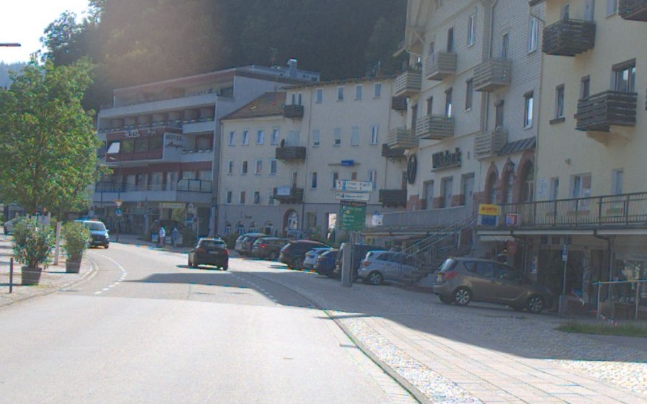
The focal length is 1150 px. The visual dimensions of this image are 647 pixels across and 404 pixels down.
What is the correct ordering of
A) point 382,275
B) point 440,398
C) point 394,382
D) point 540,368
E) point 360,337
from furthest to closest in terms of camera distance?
1. point 382,275
2. point 360,337
3. point 540,368
4. point 394,382
5. point 440,398

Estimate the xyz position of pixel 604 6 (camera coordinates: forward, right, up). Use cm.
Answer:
(4359, 1062, 702)

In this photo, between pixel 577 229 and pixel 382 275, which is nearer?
pixel 577 229

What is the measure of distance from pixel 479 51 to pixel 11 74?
26.6 meters

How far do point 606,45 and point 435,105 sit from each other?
23936 mm

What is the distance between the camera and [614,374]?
16061 millimetres

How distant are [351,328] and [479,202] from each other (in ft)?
110

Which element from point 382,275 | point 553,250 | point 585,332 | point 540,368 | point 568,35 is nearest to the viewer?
point 540,368

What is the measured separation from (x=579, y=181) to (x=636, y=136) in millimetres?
5471

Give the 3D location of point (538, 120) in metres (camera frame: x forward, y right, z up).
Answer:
(49.71, 9.34, 3.34)

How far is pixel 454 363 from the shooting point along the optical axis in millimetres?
17581

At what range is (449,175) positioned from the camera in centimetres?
6321

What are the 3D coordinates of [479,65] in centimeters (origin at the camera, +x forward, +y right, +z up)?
(5625, 766, 634)

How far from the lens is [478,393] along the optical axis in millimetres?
13323

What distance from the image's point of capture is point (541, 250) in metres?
48.3

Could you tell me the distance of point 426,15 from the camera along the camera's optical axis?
229 feet

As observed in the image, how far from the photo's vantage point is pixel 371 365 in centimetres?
1727

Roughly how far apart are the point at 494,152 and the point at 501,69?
379cm

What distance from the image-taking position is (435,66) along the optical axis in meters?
63.1

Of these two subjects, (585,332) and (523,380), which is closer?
(523,380)

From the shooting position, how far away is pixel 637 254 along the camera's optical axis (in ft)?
128

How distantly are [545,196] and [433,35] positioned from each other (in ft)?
72.2

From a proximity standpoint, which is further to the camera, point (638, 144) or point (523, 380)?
point (638, 144)
